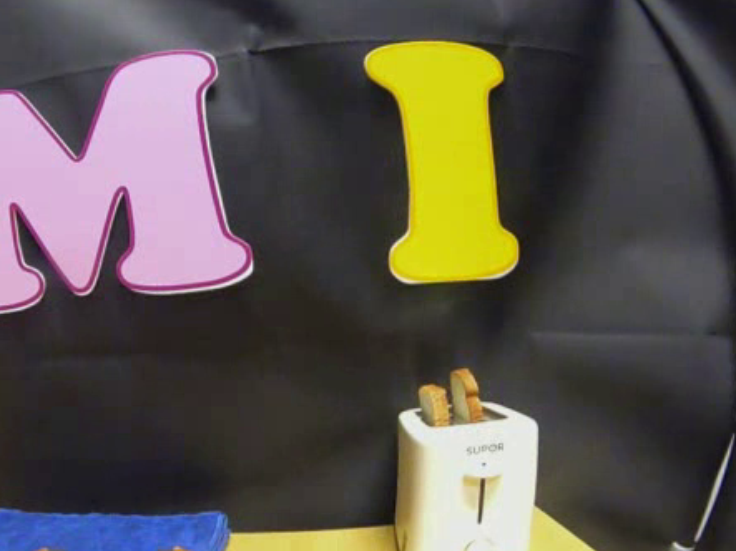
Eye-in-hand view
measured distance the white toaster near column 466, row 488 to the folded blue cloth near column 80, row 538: 46 centimeters
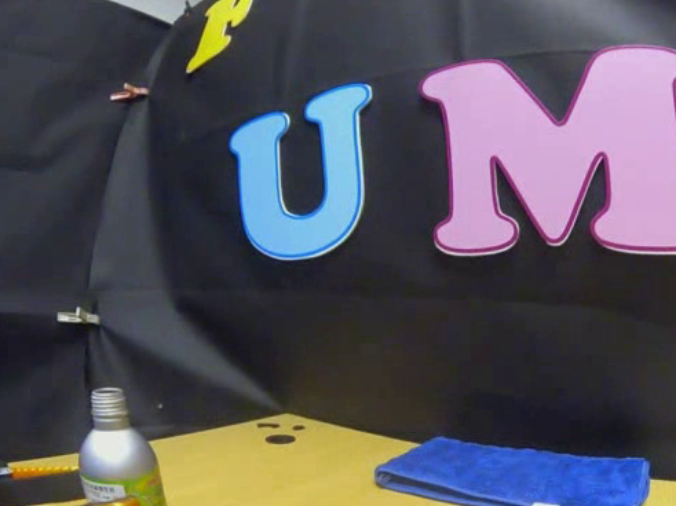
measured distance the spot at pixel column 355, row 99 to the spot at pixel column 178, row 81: 92 centimeters
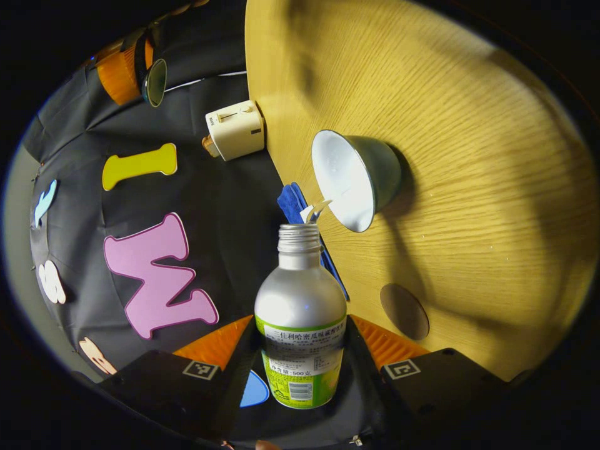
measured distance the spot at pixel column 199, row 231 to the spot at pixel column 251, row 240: 13 centimeters
